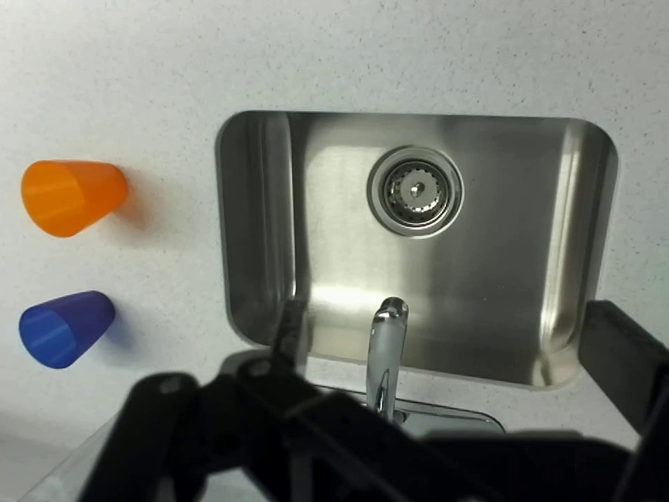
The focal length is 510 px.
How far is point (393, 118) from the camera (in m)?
0.618
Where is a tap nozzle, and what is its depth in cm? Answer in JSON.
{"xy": [386, 349], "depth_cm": 38.3}
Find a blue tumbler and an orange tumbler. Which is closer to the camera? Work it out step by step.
Blue tumbler: pixel (67, 327), depth ≈ 55.6 cm
Orange tumbler: pixel (69, 194), depth ≈ 50.3 cm
Depths: 50.3 < 55.6
Closer: orange tumbler
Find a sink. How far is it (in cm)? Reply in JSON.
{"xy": [516, 229], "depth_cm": 61.7}
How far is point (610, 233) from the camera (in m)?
0.450
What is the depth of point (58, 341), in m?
0.564
